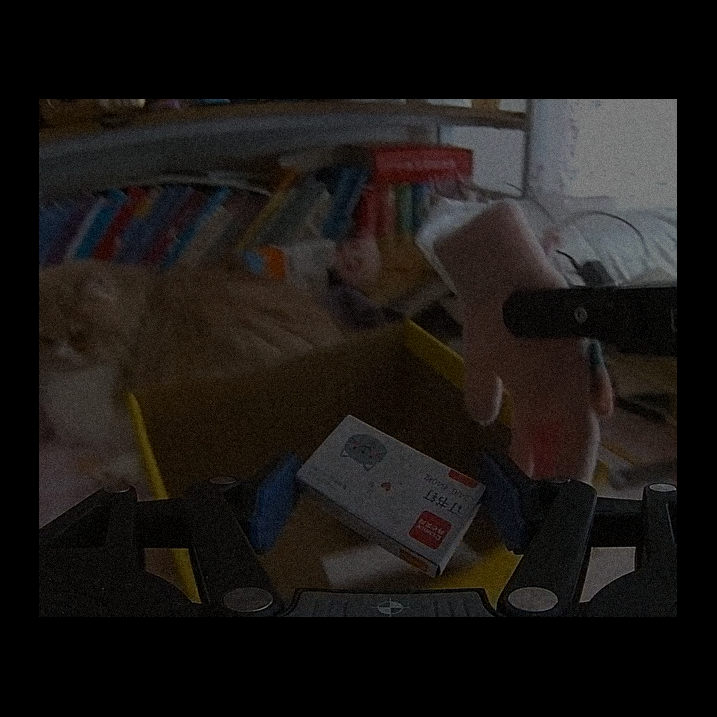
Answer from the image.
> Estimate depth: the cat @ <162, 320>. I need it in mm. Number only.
465
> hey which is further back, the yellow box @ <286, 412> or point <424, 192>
point <424, 192>
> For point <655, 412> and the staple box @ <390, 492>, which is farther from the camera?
point <655, 412>
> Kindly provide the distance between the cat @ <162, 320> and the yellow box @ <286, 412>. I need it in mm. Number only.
181
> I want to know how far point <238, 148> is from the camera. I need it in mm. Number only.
765
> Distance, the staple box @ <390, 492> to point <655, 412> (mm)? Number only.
496
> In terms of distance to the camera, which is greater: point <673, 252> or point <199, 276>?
point <673, 252>
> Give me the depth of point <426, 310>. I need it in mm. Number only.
735
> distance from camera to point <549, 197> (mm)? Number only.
779
